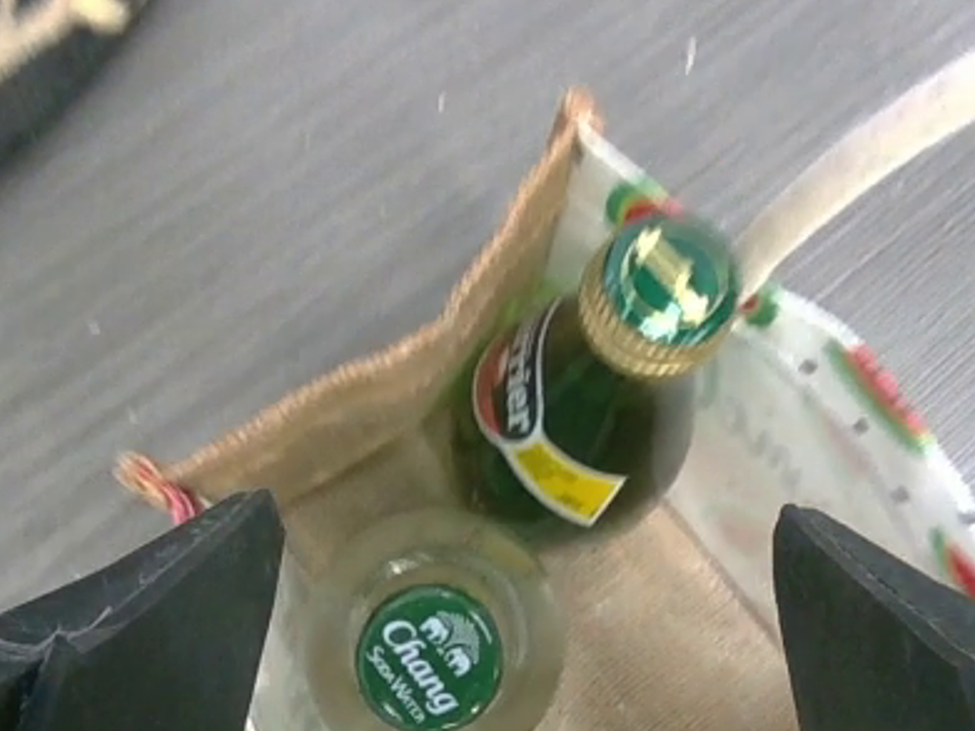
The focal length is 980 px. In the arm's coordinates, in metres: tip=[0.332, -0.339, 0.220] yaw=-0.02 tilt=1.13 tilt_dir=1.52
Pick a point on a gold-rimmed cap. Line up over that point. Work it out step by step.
Gold-rimmed cap: pixel (669, 288)
Where the gripper would land: (504, 566)
Offset right in the picture ≈ 0.025 m
Offset up in the picture ≈ 0.043 m
Picture right, in the arm's axes = (cos(yaw), sin(yaw)) = (cos(-0.02), sin(-0.02)) = (1.000, -0.020)
Picture up, in the arm's axes = (-sin(yaw), cos(yaw)) = (0.020, 1.000)
Move = offset right × picture right + offset up × picture up = 0.025 × (1.000, -0.020) + 0.043 × (0.020, 1.000) = (0.026, 0.042) m
Goal = tip + move = (0.332, -0.339) + (0.026, 0.042) = (0.358, -0.297) m
Distance to move = √(0.026² + 0.042²) = 0.049 m
Lined up before the move (within 0.02 m)? 0.049 ≥ 0.02, so no
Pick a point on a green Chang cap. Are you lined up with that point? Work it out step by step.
Green Chang cap: pixel (427, 662)
Where the gripper would land: (504, 566)
Offset right in the picture ≈ -0.016 m
Offset up in the picture ≈ -0.021 m
Picture right, in the arm's axes = (cos(yaw), sin(yaw)) = (cos(-0.02), sin(-0.02)) = (1.000, -0.020)
Picture up, in the arm's axes = (-sin(yaw), cos(yaw)) = (0.020, 1.000)
Move = offset right × picture right + offset up × picture up = -0.016 × (1.000, -0.020) + (-0.021) × (0.020, 1.000) = (-0.016, -0.021) m
Goal = tip + move = (0.332, -0.339) + (-0.016, -0.021) = (0.316, -0.360) m
Distance to move = √((-0.016)² + (-0.021)²) = 0.026 m
Lined up (within 0.02 m)? 0.026 ≥ 0.02, so no
